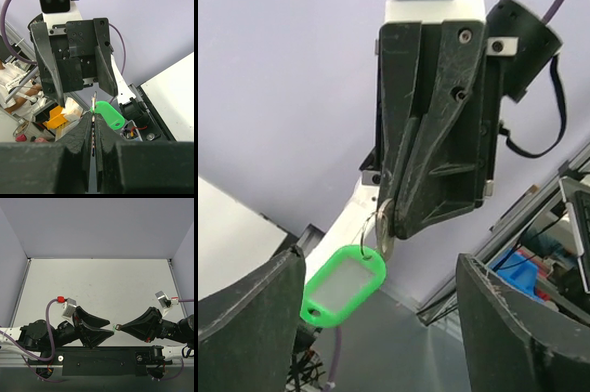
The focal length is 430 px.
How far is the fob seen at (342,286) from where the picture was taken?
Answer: 7.1in
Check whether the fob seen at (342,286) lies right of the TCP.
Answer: No
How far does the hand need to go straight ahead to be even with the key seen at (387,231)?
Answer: 0.9in
